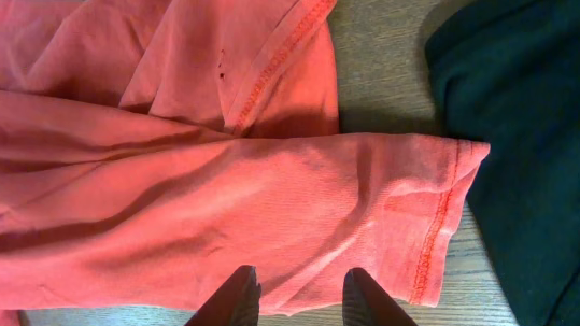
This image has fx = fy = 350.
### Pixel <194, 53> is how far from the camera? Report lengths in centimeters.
20.8 centimeters

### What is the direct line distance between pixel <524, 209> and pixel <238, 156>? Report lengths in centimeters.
15.1 centimeters

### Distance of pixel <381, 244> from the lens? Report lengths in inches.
7.4 inches

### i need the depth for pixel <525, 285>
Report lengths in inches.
6.9 inches

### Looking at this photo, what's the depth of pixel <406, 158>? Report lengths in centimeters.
17.1 centimeters

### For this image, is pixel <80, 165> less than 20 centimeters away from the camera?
No

